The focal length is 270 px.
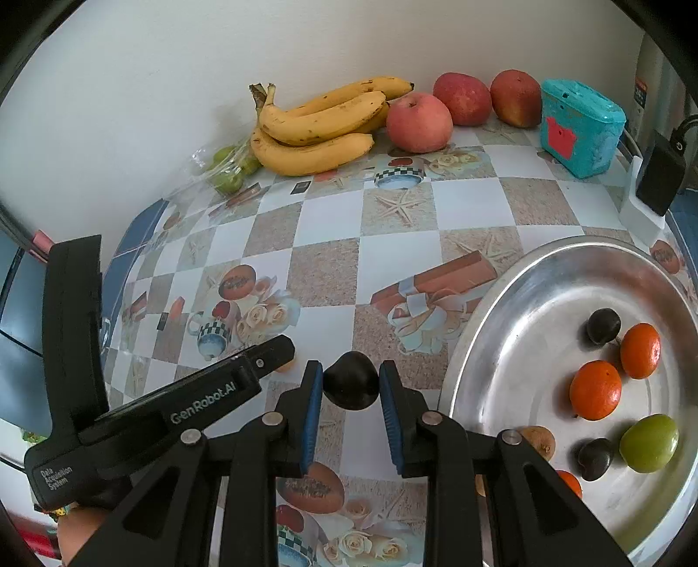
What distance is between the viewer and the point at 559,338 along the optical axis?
0.442ft

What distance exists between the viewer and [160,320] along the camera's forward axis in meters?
0.287

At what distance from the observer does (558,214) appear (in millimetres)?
169

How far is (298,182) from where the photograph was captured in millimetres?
296

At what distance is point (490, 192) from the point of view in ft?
0.656

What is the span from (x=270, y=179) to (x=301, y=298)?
20.6 centimetres

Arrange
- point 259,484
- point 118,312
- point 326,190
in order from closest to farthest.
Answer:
point 259,484 < point 326,190 < point 118,312

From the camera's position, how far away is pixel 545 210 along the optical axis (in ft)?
0.573

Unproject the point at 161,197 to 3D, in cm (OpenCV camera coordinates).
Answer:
(-46.3, -25.6, 51.2)

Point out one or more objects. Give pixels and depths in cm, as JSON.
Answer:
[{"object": "tray", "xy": [493, 323], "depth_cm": 13.5}, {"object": "dark fruit", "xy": [350, 386], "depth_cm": 11.8}]

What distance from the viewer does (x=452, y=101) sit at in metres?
0.225

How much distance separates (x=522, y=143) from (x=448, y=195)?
0.136 metres

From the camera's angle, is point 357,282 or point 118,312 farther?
point 118,312

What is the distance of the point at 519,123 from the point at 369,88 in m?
0.186

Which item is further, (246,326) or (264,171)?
(264,171)

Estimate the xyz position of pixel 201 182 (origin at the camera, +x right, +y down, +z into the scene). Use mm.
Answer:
(-210, -169, 318)

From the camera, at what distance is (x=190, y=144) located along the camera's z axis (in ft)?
1.287

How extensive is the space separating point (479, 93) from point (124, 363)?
58.9 cm
